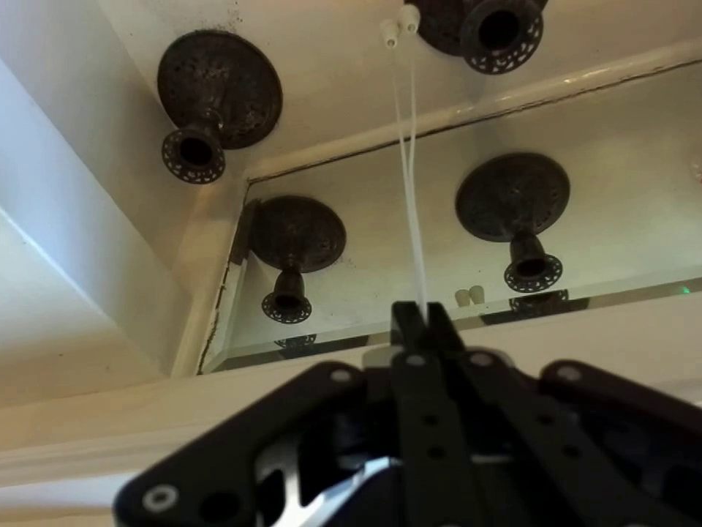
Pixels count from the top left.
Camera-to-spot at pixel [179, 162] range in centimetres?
34.0 centimetres

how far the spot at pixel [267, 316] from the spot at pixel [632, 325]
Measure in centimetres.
26.8 centimetres

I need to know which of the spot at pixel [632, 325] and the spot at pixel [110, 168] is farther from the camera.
the spot at pixel [110, 168]

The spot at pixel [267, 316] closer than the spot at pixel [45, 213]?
no

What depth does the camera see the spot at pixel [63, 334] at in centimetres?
27.0 centimetres

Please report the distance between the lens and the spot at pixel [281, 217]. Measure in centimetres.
46.3 centimetres

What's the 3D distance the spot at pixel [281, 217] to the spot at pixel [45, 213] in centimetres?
23.9 centimetres

